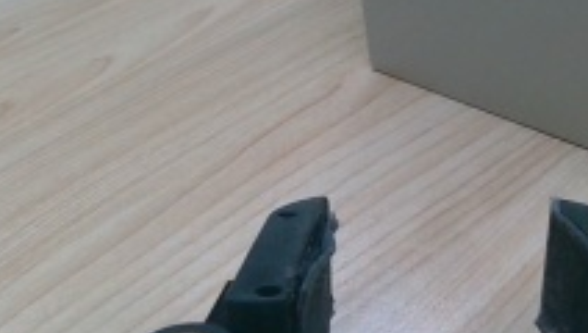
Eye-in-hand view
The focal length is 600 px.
### Can you tell how far the point at (x=361, y=256) is from the camera, in inches?
6.3

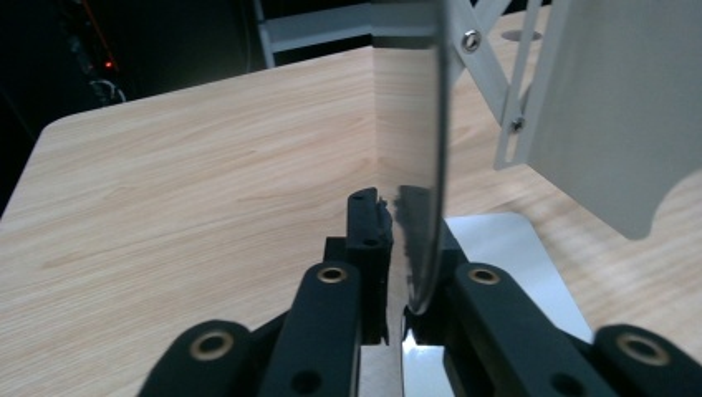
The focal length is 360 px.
### Can you tell how far the flat base plate at (x=504, y=248) is from the camera, in inches?
7.7

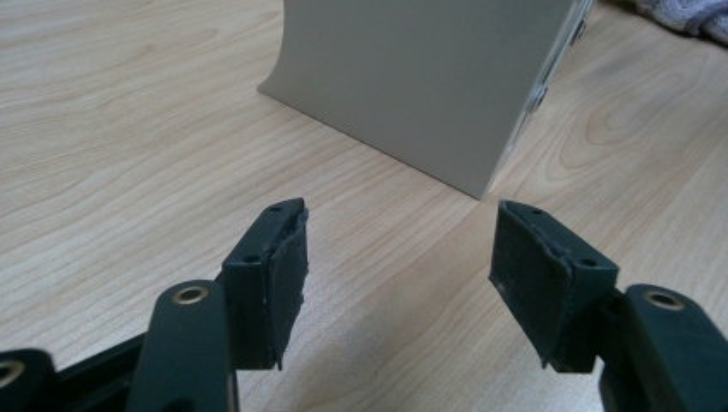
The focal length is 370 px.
### Can you tell how far the rack at (x=419, y=81) is from the camera, in inches?
6.3

